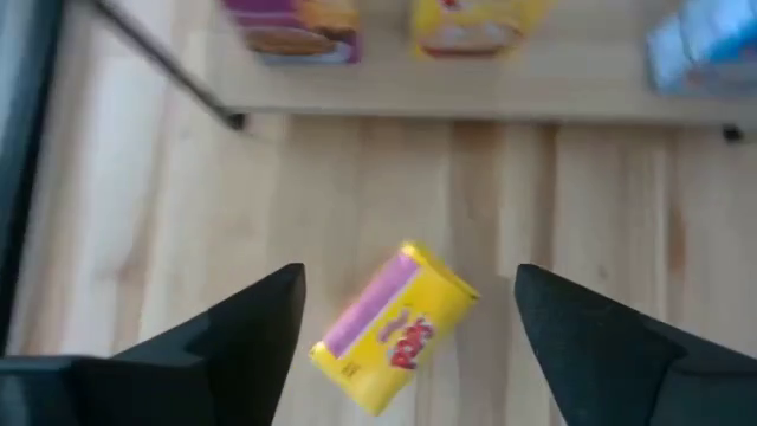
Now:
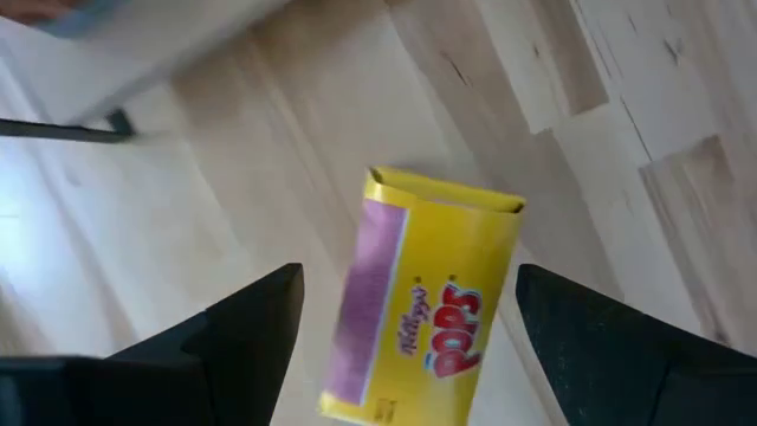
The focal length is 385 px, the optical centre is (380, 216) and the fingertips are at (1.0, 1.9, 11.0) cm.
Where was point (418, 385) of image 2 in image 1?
[376, 363]
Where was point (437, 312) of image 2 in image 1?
[407, 327]
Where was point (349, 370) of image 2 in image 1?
[342, 337]
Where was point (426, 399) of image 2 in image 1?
[375, 374]
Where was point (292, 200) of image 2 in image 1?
[322, 226]
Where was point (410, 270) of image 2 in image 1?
[406, 298]
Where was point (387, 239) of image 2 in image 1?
[403, 276]
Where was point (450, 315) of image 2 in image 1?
[413, 332]
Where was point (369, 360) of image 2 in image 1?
[357, 335]
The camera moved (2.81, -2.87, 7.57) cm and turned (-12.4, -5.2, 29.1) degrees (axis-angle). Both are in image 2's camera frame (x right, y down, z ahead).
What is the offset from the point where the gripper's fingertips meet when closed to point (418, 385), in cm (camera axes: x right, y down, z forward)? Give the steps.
In image 1: (376, 363)
Lens distortion: small
With the camera's turn undone = (376, 363) rotated by (12.4, 5.2, -29.1) degrees = (458, 254)
Disparity in y = 254 - 385 = -131 px
Pixels from centre = 254 - 216 = 38 px
Depth = (focal length × move down - pixels from centre × move ahead) / disparity = (385 × (-2.87) - 38 × 7.57) / (-131) = (-1104.95 - 287.66) / (-131) = -1392.61 / (-131) = 10.6 cm
Right of the camera = (x - centre x) × depth / focal length = (418 - 380) × 10.6 / 385 = 1.0 cm
Down from the camera = (y - centre y) × depth / focal length = (385 - 216) × 10.6 / 385 = 4.7 cm
From the fingertips = (right, down, depth) - fingertips = (1.0, 4.7, 10.6) - (1.0, 1.9, 11.0) = (0.0, 2.8, -0.4) cm
Would the fingertips close on that exact spot? no
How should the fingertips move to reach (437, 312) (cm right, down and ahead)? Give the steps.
In image 1: (407, 327)
Lens distortion: small
With the camera's turn undone = (407, 327) rotated by (12.4, 5.2, -29.1) degrees = (469, 210)
Disparity in y = 210 - 312 = -102 px
Pixels from centre = 210 - 216 = -6 px
Depth = (focal length × move down - pixels from centre × move ahead) / disparity = (385 × (-2.87) - (-6) × 7.57) / (-102) = (-1104.95 - (-45.42)) / (-102) = -1059.53 / (-102) = 10.4 cm
Right of the camera = (x - centre x) × depth / focal length = (437 - 380) × 10.4 / 385 = 1.5 cm
Down from the camera = (y - centre y) × depth / focal length = (312 - 216) × 10.4 / 385 = 2.6 cm
From the fingertips = (right, down, depth) - fingertips = (1.5, 2.6, 10.4) - (1.0, 1.9, 11.0) = (0.5, 0.7, -0.6) cm
Would the fingertips close on that exact spot? yes
